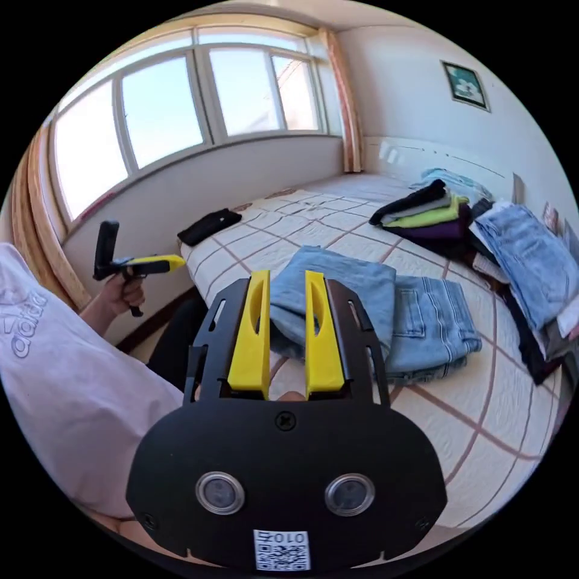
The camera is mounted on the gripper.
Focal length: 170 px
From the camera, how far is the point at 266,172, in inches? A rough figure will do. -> roughly 44 inches
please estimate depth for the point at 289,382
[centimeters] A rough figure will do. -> roughly 26 centimeters
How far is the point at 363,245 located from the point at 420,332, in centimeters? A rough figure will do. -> roughly 34 centimeters
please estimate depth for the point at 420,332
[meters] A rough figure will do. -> roughly 0.23 meters
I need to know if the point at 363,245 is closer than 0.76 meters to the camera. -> yes
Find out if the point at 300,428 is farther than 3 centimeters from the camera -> yes
